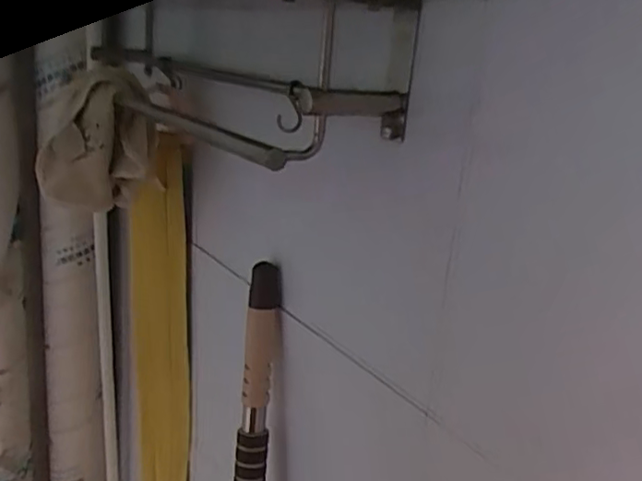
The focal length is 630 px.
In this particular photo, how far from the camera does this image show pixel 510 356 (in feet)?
2.417

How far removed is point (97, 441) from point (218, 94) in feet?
2.643

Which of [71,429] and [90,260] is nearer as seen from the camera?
[90,260]

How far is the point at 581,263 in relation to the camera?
0.623m

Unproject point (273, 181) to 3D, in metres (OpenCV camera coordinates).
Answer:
(-0.052, -0.065, 0.682)

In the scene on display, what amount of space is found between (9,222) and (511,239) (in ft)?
2.662

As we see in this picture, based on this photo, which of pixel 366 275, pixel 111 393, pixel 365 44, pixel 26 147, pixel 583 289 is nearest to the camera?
pixel 365 44

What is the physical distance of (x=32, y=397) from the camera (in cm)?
115.3

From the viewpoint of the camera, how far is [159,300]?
3.057 feet

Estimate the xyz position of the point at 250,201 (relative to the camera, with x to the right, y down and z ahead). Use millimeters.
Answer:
(-84, -47, 745)

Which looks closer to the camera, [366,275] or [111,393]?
[366,275]

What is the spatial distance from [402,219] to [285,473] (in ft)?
1.143

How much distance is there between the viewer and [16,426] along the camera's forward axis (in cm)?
113.8

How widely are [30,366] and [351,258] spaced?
72.8 centimetres

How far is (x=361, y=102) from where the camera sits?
468 mm

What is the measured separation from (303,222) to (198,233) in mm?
204

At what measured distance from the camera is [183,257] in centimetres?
85.4

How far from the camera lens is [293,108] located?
551mm

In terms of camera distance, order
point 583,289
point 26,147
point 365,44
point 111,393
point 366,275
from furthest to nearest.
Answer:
point 111,393 → point 26,147 → point 366,275 → point 583,289 → point 365,44

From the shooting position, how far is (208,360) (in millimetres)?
912

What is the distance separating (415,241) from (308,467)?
30.5 centimetres

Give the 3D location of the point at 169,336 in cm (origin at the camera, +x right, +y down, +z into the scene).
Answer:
(-22.9, 14.5, 94.5)

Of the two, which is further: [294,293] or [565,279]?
[294,293]
